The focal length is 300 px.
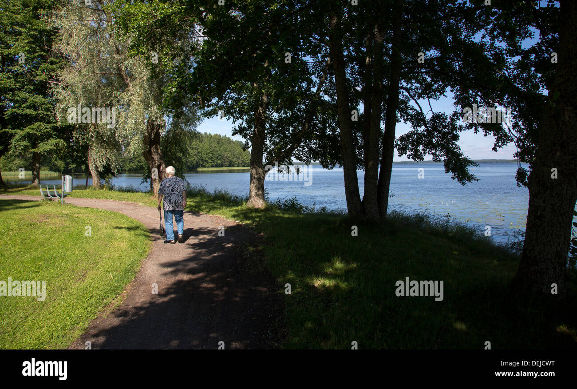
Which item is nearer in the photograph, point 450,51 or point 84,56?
point 450,51

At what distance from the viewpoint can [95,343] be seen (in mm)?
3984

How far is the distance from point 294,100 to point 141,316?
30.1ft

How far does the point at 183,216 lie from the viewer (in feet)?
41.7

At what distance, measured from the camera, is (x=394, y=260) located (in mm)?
6820

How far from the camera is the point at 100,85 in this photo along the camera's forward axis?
1830 cm

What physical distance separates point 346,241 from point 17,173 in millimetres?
85072

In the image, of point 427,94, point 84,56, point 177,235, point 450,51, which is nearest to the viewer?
point 450,51

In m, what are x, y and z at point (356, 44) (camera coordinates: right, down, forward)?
(2.35, -5.23, 10.48)

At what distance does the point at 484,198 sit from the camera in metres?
24.2

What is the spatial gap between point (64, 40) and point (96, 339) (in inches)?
817

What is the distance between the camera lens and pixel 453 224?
13367mm

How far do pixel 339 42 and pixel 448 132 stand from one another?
17.4 feet

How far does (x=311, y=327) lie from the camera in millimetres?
4262

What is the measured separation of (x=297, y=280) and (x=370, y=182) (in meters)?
4.78

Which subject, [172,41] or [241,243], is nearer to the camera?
[241,243]

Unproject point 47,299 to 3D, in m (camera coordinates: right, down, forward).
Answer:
(-4.07, 1.77, 5.08)

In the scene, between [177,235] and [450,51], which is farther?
[177,235]

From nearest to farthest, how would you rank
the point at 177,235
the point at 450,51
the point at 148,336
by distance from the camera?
the point at 148,336
the point at 450,51
the point at 177,235

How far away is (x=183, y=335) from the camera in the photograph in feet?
13.5

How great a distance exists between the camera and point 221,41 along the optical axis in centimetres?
608

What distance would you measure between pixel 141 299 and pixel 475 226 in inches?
568

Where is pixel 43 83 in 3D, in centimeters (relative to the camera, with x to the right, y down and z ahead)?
(-1831, -832, 2253)
